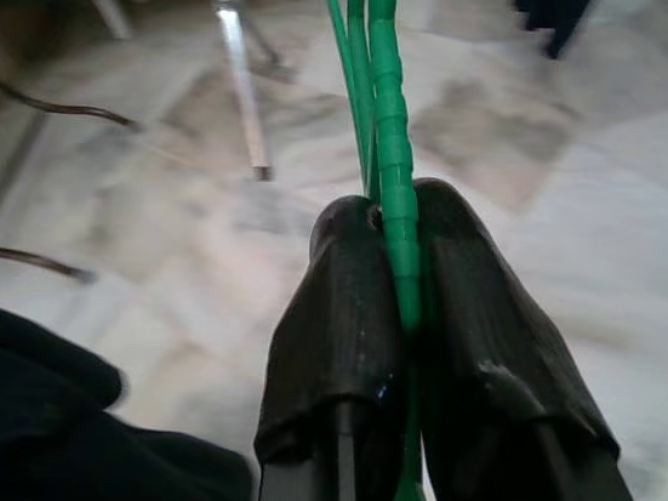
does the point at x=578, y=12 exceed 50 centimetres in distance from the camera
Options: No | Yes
Yes
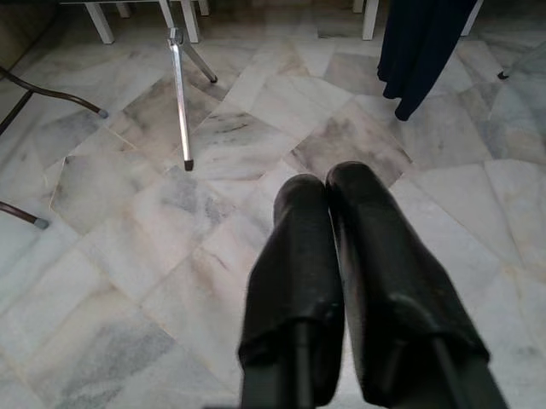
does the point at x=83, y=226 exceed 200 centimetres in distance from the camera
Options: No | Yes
No
